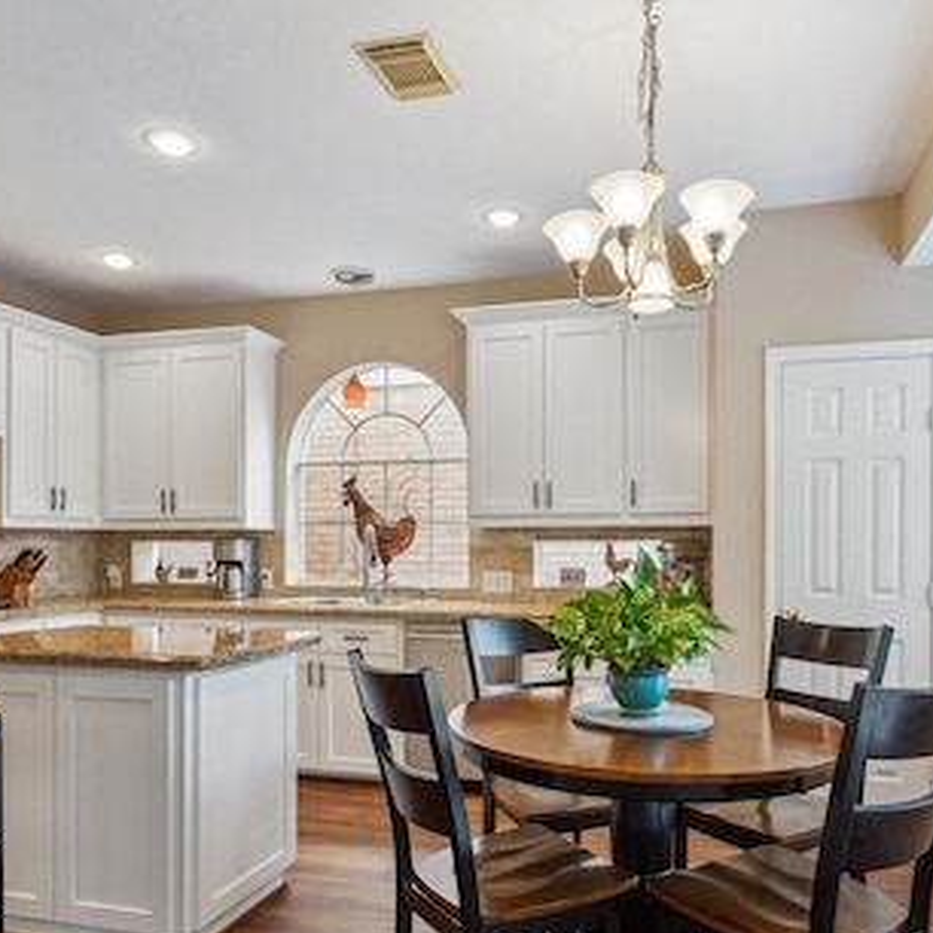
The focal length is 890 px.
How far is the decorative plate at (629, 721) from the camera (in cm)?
225.2
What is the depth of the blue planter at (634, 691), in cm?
228.5
